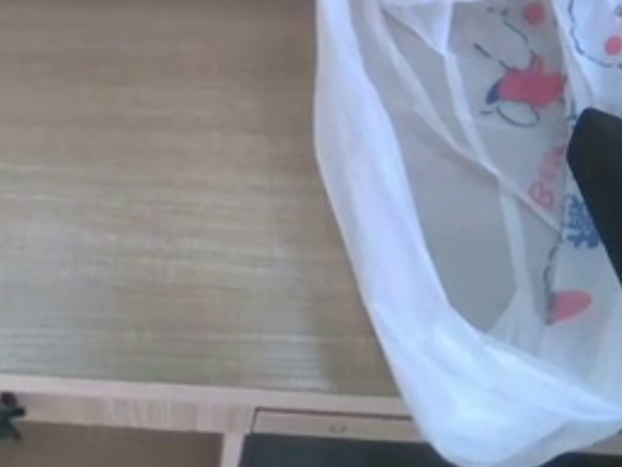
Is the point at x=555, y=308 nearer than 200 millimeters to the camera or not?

Nope

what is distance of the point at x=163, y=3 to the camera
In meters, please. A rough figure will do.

Close to 0.52 meters.

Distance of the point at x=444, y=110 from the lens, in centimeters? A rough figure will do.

Looks like 50 centimeters.

